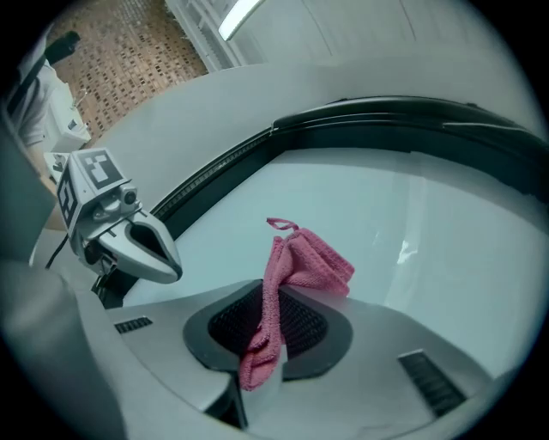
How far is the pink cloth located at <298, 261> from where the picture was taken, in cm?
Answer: Around 11.0 cm.
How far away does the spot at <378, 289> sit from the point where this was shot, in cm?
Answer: I'd estimate 8.8 cm.
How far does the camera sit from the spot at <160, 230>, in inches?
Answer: Looks like 5.8 in.
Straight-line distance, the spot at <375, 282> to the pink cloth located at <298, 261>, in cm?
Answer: Best guess: 7.5 cm.
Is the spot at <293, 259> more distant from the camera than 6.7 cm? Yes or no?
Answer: Yes.
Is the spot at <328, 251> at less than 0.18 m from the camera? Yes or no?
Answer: Yes.
